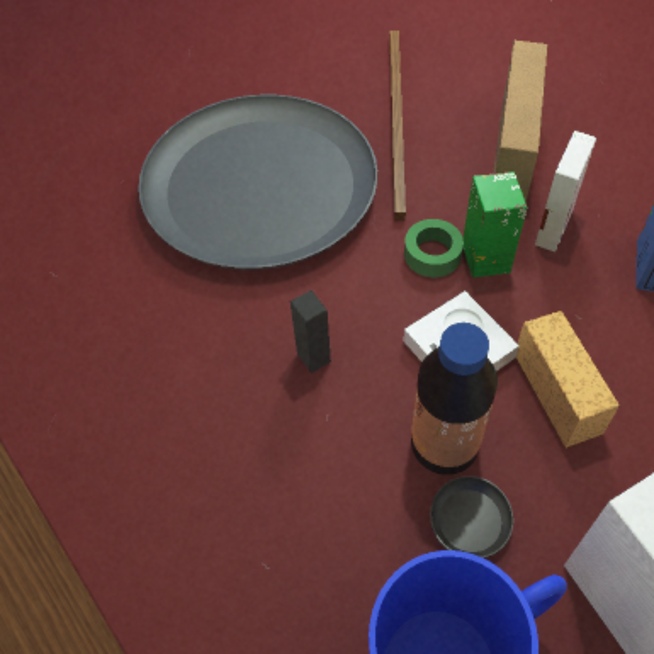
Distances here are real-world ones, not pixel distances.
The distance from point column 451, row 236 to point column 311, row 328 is 0.175 m.
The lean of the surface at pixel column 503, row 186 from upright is 90°.
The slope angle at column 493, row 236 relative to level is 90°.
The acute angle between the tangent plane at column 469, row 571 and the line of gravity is 1°.
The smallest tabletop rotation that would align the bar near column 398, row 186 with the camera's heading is 5°.
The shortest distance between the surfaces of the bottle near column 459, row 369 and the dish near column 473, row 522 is 0.007 m.
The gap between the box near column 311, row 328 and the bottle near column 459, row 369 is 0.086 m.
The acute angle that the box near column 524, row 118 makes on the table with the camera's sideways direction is 77°.
